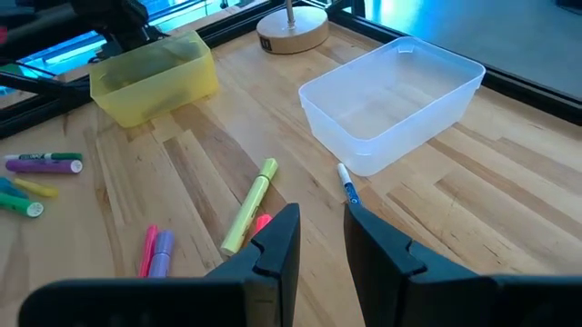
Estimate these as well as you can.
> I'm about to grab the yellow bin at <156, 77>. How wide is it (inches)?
7.1 inches wide.
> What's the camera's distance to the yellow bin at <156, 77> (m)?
About 0.436 metres from the camera.
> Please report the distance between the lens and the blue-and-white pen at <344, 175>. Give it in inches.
12.9 inches or so.
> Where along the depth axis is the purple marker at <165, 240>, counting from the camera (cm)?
Maybe 30.0 centimetres.
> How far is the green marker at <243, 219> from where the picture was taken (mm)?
Its depth is about 302 millimetres.
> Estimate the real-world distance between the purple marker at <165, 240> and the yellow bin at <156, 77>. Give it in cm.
I get 25.9 centimetres.
